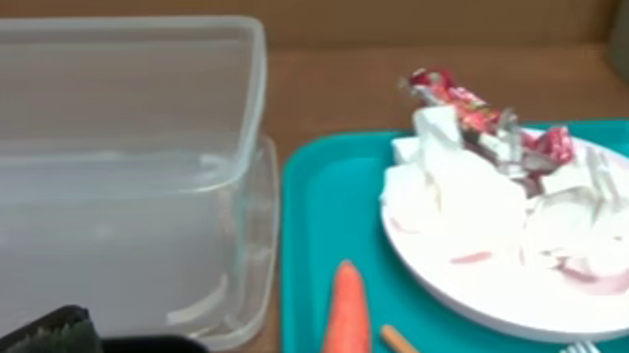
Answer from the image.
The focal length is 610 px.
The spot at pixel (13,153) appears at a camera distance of 456 millimetres.
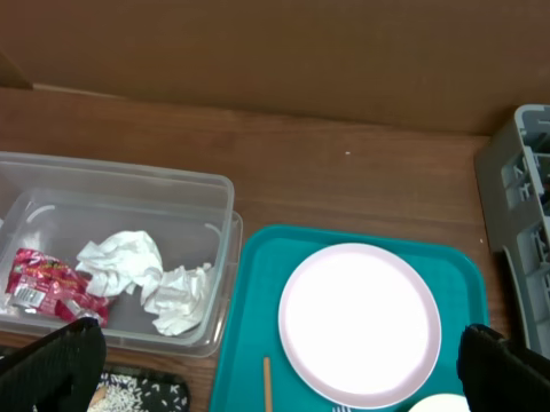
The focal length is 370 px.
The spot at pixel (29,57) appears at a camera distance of 603 millimetres.
